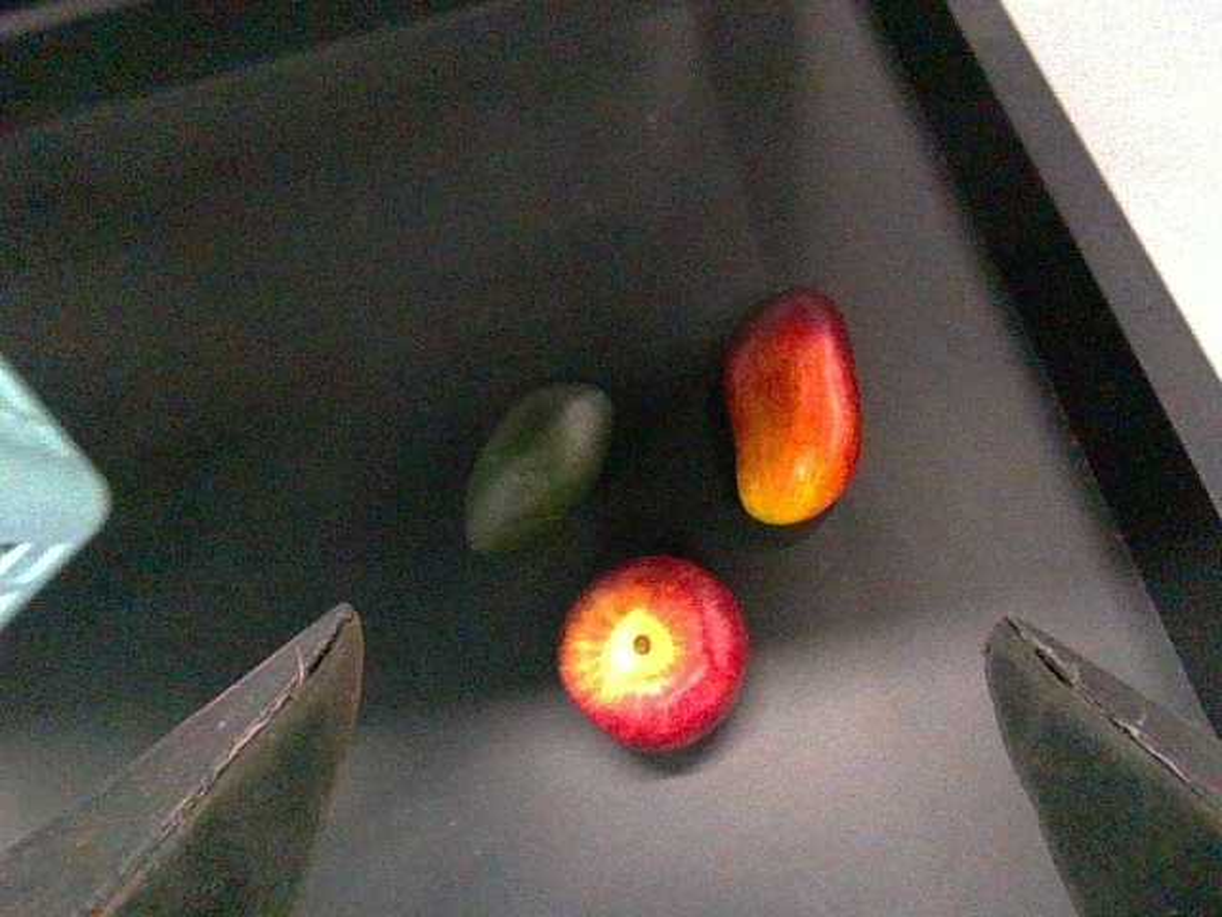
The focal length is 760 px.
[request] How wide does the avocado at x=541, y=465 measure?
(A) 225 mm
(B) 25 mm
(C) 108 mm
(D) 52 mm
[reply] (D)
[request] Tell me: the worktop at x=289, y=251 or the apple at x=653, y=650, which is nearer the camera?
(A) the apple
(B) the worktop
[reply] (A)
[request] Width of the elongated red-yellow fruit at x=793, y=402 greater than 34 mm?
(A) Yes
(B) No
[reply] (A)
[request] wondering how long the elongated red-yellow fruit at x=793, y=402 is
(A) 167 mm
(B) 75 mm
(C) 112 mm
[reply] (C)
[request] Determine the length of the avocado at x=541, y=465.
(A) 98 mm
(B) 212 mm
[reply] (A)
